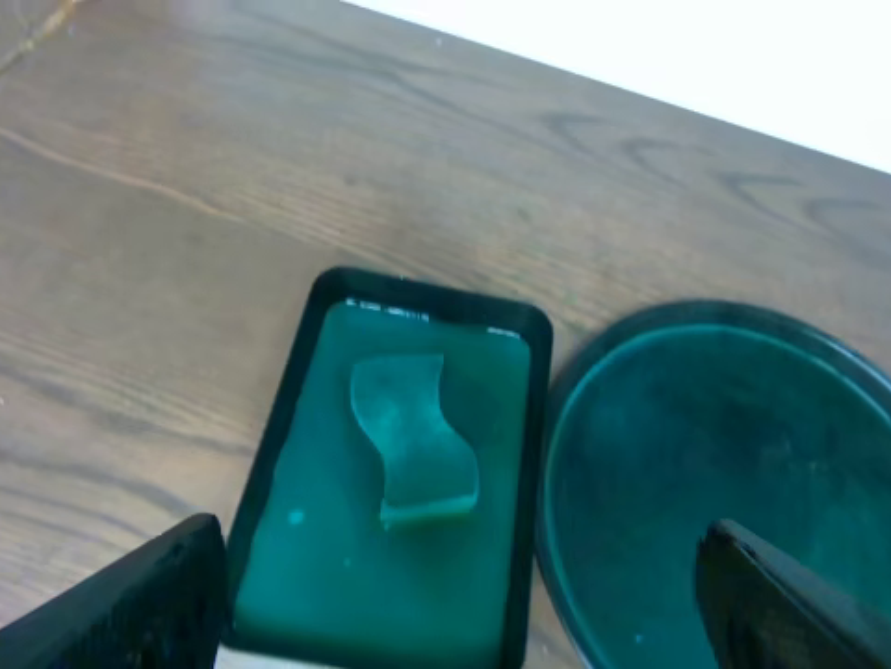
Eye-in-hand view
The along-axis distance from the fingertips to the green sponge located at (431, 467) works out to 25.9 centimeters.
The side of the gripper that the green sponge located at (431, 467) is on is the left.
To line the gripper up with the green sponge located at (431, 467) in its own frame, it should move 2.1 centimeters to the left and 19.0 centimeters down.
